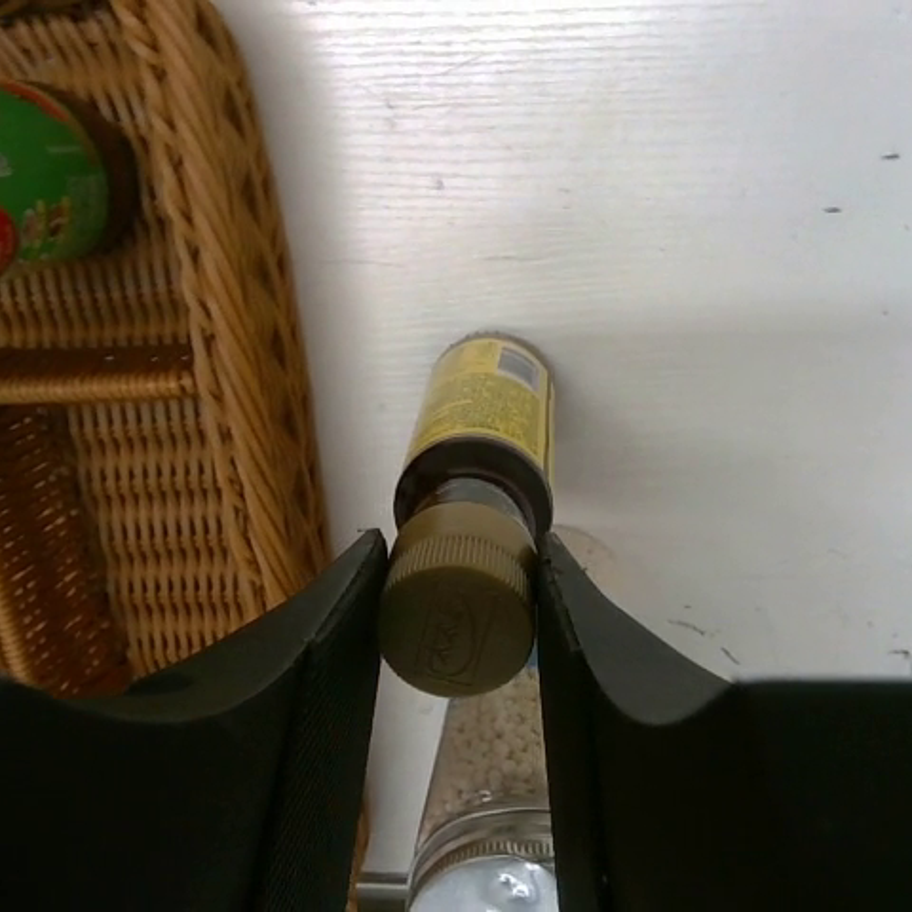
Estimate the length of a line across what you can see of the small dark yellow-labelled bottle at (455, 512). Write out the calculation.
True size ~ 3.5 cm
Endpoints: (396, 504), (550, 525)
Apparent size = sqrt((550 - 396)**2 + (525 - 504)**2) = 155 px
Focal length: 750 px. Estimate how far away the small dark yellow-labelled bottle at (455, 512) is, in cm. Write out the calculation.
Depth = focal length * true size / apparent size = 750 * 3.5 / 155 = 16.9 cm
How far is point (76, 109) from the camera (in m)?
0.222
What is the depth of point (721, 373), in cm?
26.0
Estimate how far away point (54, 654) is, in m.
0.272
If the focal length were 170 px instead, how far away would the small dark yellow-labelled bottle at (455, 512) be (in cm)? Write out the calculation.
Depth = focal length * true size / apparent size = 170 * 3.5 / 155 = 3.8 cm
